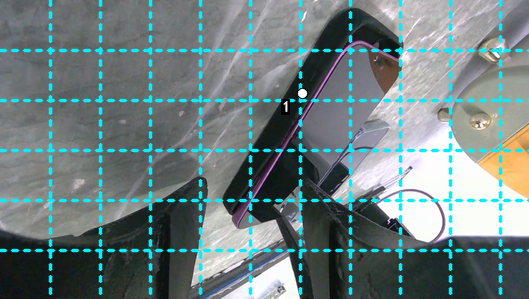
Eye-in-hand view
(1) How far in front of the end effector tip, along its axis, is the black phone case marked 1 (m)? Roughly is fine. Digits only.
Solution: 0.03
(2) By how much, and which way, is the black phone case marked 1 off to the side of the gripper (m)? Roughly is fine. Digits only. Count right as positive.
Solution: 0.03
